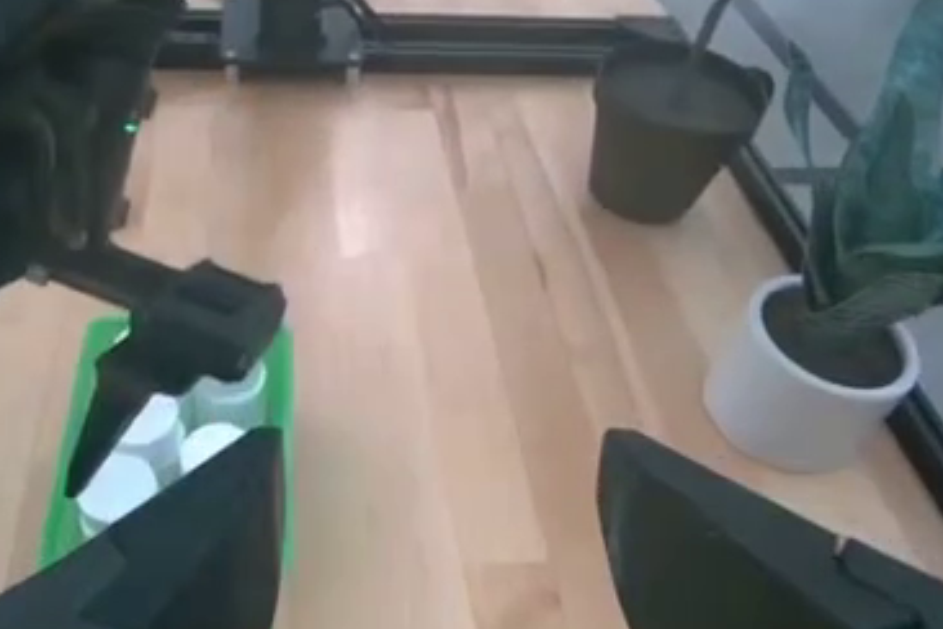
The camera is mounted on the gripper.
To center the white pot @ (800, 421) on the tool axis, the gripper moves 9.5 in right and 6.0 in down.
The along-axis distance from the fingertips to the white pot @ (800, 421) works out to 13.0 in.
